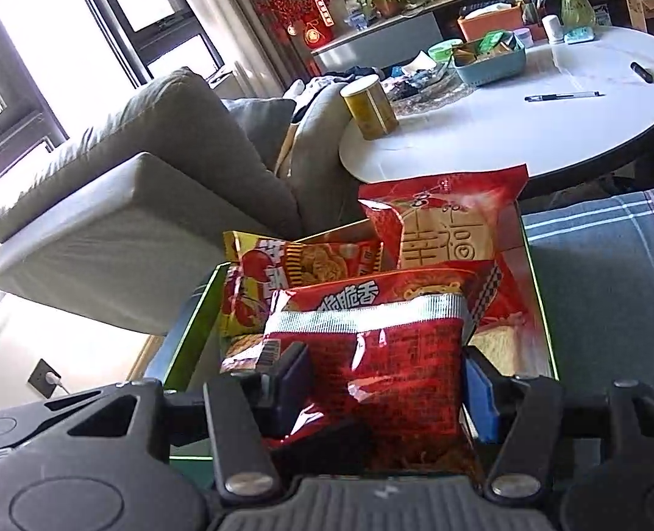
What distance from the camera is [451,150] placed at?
2.384ft

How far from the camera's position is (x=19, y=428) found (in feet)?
0.456

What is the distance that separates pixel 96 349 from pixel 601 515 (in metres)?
1.457

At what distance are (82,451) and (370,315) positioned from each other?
0.325 ft

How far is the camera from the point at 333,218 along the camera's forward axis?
871mm

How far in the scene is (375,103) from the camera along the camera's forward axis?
0.869 metres

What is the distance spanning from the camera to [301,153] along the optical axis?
0.855 metres

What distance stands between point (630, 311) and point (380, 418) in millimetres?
219

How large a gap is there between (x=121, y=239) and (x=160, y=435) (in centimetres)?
57.6

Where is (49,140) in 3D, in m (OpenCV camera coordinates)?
(-0.956, -0.405, 1.288)

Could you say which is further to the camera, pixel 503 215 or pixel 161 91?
pixel 161 91

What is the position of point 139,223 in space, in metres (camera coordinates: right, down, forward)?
(-0.246, -0.052, 0.553)

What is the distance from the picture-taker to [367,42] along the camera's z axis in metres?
2.109

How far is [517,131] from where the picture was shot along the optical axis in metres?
0.674

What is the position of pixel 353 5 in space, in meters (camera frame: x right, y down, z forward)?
(0.107, -1.358, 2.088)

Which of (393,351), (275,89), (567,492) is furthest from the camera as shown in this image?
(275,89)

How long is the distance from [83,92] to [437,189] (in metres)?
1.704

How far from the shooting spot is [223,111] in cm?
63.3

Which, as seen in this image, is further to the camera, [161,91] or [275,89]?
[275,89]

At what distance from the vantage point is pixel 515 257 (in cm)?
26.5

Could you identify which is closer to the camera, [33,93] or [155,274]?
[155,274]

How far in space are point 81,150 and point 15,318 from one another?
0.728 meters

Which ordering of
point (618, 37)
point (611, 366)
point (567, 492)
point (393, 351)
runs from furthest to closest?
1. point (618, 37)
2. point (611, 366)
3. point (393, 351)
4. point (567, 492)
